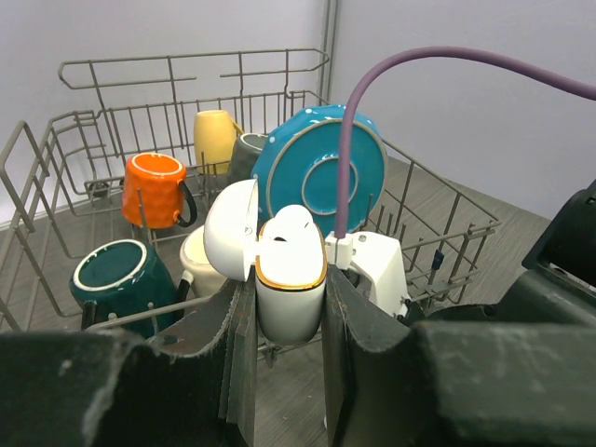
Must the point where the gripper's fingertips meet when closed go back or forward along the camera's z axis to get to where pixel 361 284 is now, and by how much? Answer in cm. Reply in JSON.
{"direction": "forward", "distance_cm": 7.9}

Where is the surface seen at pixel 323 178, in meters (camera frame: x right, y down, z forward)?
(0.030, -0.059, 0.459)

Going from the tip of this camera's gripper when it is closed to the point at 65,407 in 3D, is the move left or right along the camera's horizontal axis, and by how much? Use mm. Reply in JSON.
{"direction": "left", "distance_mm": 16}

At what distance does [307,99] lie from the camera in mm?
980

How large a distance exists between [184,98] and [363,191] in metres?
0.454

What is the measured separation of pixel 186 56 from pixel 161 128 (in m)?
0.157

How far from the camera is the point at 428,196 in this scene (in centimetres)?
74.0

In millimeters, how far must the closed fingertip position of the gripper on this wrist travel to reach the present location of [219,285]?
228

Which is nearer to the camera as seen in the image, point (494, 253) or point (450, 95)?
point (494, 253)

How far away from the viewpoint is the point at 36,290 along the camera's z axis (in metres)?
0.358

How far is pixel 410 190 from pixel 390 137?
0.727ft

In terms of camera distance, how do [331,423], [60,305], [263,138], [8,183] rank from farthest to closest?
[263,138] > [60,305] > [8,183] > [331,423]

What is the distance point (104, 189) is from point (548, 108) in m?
0.815

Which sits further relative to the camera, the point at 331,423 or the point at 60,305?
the point at 60,305

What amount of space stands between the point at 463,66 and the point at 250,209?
784 mm

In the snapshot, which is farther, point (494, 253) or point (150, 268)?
point (494, 253)

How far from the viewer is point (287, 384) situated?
386 mm

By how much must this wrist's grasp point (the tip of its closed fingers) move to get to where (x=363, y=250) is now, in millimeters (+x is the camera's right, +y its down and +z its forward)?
(46, -2, 93)

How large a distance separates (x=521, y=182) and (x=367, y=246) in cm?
64.7

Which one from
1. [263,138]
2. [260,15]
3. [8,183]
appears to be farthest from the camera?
[260,15]

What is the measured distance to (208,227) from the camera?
4.14 inches

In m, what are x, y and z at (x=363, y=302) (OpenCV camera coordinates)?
(0.018, 0.021, 0.100)

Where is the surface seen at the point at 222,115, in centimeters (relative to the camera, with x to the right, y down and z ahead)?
(-13.4, -19.1, 63.5)

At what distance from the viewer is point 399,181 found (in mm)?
793

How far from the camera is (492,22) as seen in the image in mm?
682

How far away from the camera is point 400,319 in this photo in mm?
253

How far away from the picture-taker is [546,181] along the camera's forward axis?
27.84 inches
